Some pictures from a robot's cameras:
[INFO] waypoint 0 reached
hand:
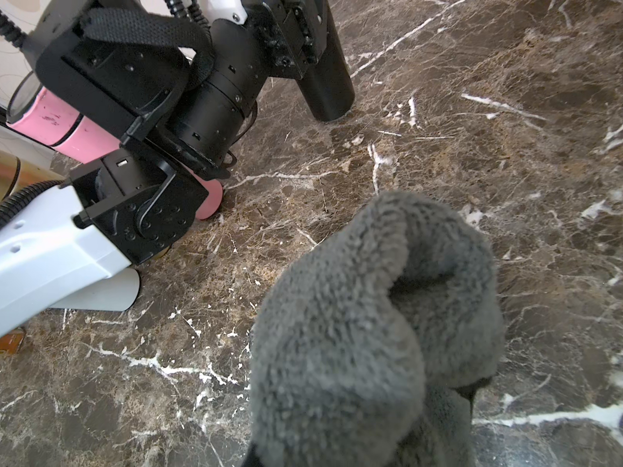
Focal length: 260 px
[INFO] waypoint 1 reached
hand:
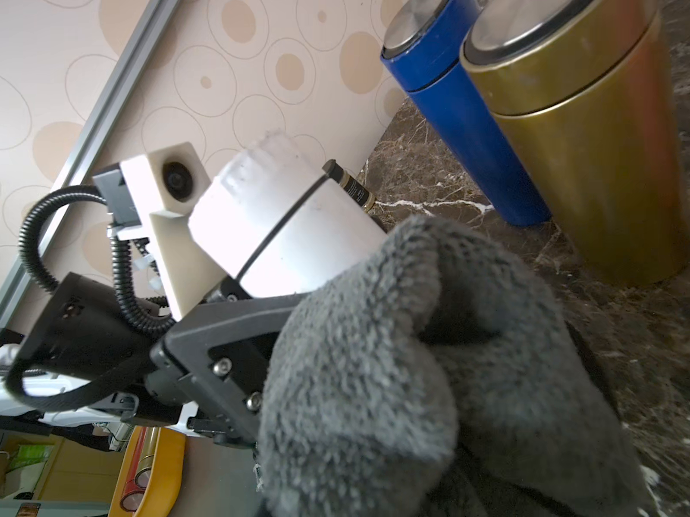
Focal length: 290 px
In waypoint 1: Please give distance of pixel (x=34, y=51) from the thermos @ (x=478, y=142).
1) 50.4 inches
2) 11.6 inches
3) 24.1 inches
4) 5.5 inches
3
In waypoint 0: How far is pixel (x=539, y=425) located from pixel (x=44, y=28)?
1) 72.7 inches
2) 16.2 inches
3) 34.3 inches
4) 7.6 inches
2
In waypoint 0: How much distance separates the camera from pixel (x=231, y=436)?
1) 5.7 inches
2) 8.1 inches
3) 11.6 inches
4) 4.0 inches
3
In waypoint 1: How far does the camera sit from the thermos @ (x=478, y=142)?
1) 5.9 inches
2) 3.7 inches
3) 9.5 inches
3
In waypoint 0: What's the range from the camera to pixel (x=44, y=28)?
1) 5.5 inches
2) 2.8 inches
1
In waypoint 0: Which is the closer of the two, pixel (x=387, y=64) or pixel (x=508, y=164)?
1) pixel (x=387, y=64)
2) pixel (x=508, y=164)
2
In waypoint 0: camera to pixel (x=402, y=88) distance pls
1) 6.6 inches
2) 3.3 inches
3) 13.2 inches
3
